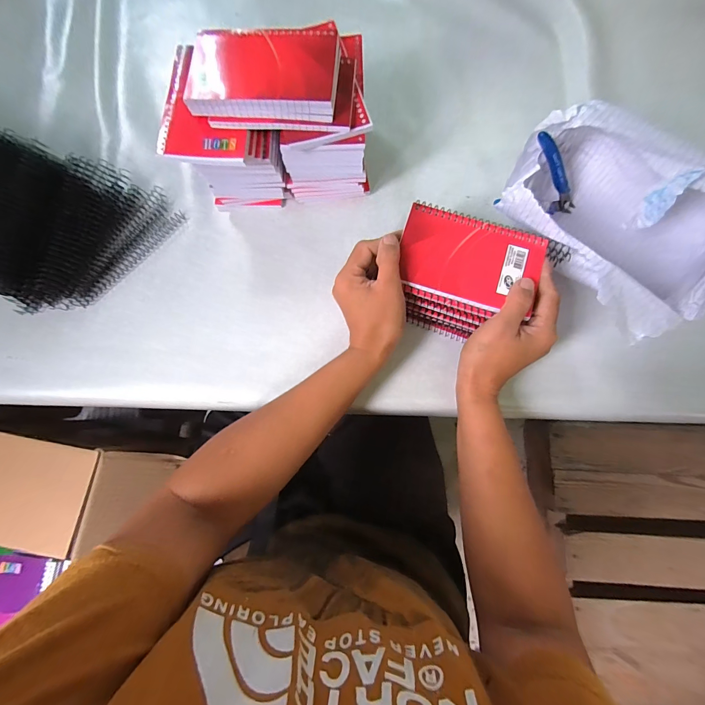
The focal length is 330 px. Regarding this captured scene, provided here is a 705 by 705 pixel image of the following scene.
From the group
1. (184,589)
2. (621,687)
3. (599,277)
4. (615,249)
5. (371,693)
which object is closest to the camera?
(371,693)

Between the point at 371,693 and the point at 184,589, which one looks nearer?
the point at 371,693

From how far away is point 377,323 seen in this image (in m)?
0.298

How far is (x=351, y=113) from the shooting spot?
1.010 feet

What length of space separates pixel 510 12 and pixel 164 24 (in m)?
0.476

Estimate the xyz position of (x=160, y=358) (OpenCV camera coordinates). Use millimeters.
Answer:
(-216, 7, 374)

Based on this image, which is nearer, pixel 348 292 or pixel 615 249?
pixel 348 292

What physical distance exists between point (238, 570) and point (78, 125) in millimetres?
558

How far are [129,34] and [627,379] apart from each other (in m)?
0.745

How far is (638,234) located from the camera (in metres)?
0.355

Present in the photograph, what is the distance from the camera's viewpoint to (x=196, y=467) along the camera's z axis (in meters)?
0.273

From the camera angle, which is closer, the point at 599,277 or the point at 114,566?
the point at 114,566

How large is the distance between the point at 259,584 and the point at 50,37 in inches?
29.55

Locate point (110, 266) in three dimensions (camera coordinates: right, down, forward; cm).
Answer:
(-28.5, -10.2, 39.1)

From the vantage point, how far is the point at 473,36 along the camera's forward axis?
45.1cm

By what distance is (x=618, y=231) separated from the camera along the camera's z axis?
0.367 metres

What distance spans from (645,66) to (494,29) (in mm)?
198

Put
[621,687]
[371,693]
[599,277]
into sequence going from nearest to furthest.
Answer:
[371,693]
[599,277]
[621,687]

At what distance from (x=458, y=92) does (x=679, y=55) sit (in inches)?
11.19

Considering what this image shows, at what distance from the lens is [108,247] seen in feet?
1.283

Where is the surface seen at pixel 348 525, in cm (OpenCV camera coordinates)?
(-0.6, 22.5, 43.1)

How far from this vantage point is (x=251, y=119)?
0.999ft

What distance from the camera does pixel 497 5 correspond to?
45.9cm
